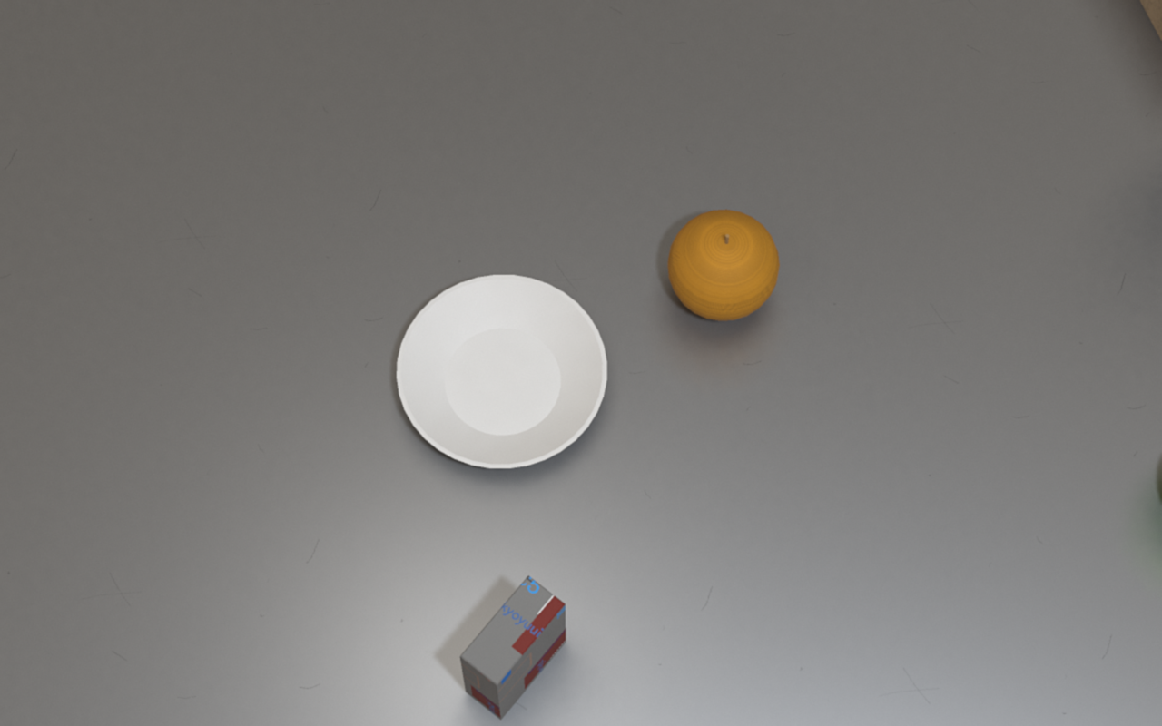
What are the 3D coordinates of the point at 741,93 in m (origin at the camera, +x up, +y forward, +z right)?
(0.194, 1.689, 0.115)

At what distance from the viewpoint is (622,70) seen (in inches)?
66.79

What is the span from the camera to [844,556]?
1.553m

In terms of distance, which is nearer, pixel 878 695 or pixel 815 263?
pixel 878 695

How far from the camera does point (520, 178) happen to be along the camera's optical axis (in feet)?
5.453

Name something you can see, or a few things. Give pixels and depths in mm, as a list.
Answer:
- box [514,647]: 1440 mm

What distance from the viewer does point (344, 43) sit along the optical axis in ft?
5.593

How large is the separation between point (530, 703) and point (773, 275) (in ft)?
1.078

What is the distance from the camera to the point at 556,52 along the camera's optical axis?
170.2 cm

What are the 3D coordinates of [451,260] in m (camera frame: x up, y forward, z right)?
(0.071, 1.637, -0.090)

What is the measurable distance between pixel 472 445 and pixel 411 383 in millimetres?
59

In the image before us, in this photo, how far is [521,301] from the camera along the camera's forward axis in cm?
160.8

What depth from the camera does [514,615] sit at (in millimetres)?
1448

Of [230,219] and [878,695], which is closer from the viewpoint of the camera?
[878,695]

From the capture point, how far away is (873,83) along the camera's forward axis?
1.693 m

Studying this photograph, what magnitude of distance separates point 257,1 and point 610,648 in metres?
0.551

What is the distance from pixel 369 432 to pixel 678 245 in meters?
0.243
